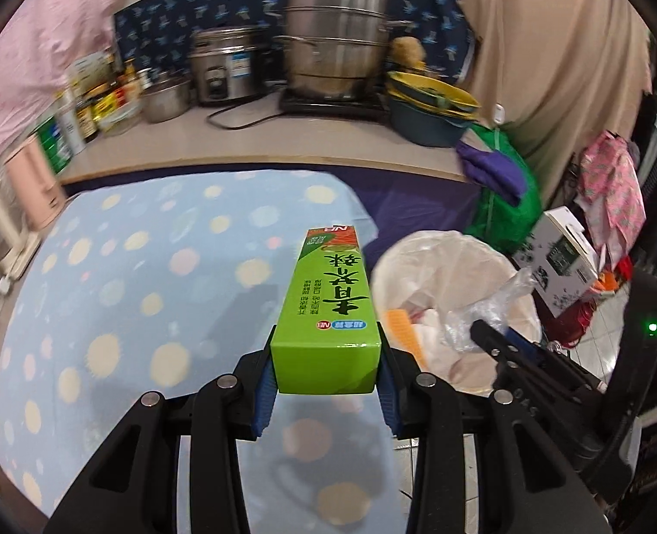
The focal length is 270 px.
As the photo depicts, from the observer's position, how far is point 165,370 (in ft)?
0.801

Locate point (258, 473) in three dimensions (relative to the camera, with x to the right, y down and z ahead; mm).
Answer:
(-67, 202, 195)

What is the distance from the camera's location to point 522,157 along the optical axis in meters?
0.885

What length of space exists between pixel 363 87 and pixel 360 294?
676 millimetres

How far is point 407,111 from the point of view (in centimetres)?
49.8

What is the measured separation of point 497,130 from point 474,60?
281 mm

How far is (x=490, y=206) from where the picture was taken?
666 mm

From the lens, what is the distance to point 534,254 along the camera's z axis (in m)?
0.663

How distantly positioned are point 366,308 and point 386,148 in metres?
0.507

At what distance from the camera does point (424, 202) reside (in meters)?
0.674

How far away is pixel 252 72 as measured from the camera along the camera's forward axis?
0.604 metres

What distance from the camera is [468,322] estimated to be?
0.190 meters

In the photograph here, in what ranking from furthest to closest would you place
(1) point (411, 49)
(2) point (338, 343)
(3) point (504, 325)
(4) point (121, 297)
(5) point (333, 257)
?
(1) point (411, 49), (4) point (121, 297), (3) point (504, 325), (5) point (333, 257), (2) point (338, 343)

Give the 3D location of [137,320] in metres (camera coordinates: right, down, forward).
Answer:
(-0.247, 0.071, 0.274)

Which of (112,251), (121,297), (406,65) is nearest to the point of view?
(121,297)

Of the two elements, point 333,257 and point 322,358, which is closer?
point 322,358

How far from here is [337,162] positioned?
0.483 metres

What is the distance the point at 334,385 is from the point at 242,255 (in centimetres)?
29.1

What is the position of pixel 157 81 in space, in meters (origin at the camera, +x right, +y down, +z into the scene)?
(-0.524, -0.567, 0.536)

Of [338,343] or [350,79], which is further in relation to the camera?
[350,79]

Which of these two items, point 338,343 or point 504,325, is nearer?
point 338,343

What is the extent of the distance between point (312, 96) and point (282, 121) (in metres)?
0.106

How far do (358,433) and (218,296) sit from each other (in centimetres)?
22.9
